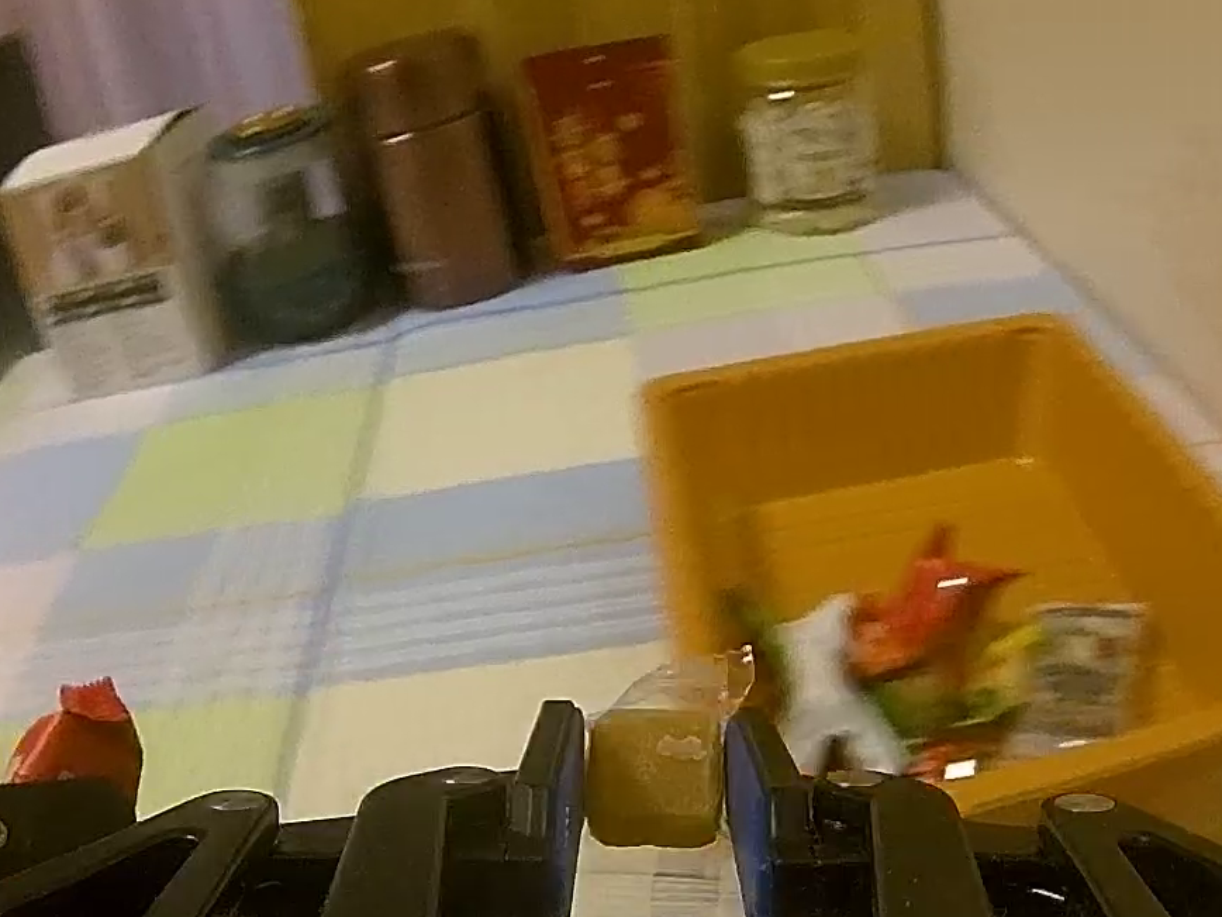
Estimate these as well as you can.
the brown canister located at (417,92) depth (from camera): 69.5 cm.
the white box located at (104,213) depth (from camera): 67.2 cm.
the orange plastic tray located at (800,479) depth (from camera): 50.2 cm.
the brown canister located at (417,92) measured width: 8.9 cm.
